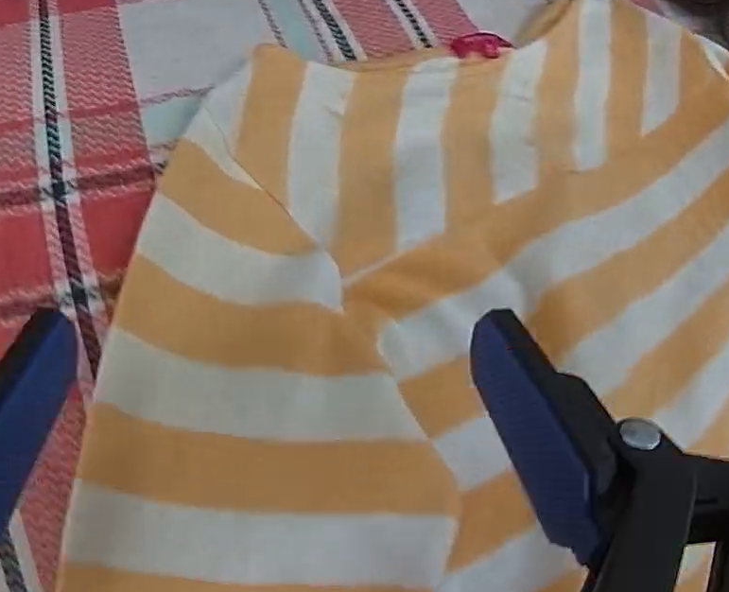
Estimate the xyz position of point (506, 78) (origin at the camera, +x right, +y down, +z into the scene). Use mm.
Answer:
(78, -111, 288)

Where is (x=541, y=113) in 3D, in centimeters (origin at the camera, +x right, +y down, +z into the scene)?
(9.4, -9.0, 28.5)

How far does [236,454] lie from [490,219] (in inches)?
5.56

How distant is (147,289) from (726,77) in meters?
0.379

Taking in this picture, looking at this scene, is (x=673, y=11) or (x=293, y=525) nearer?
(x=293, y=525)

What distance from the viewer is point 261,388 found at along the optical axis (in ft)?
0.648

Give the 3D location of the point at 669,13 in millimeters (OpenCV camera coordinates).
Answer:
(260, -210, 391)

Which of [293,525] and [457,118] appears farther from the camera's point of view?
[457,118]

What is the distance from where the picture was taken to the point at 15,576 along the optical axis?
15.0 cm

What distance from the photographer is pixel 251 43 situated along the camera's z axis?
26.5 cm

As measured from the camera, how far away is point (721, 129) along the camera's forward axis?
31.5cm

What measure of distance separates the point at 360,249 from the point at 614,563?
0.179 m

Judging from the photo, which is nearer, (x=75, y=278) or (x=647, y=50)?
(x=75, y=278)

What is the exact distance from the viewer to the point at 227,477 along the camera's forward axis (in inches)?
7.20

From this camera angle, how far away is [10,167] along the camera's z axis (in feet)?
0.677

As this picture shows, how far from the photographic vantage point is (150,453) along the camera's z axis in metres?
0.177

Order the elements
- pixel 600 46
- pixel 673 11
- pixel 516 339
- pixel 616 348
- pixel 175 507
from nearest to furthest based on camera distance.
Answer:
pixel 516 339
pixel 175 507
pixel 616 348
pixel 600 46
pixel 673 11

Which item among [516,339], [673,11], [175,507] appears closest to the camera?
[516,339]

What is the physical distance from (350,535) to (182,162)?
151mm

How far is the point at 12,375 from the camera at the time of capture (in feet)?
0.272

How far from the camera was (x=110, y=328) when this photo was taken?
0.191m

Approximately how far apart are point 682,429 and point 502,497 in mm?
93

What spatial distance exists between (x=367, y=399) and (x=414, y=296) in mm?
47
